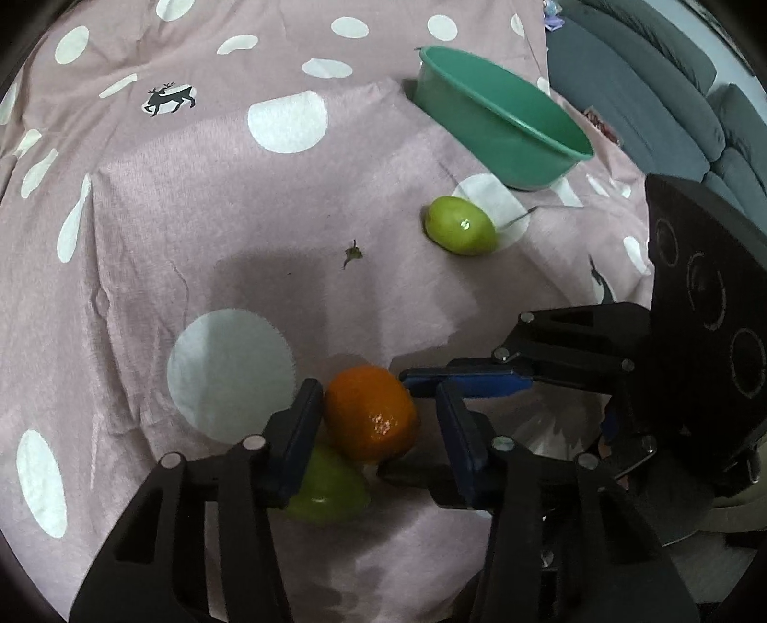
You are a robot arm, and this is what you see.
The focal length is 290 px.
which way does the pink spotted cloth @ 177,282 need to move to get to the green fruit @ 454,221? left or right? right
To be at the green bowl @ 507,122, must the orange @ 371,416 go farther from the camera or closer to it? farther
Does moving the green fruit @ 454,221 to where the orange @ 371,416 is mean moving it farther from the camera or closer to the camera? closer
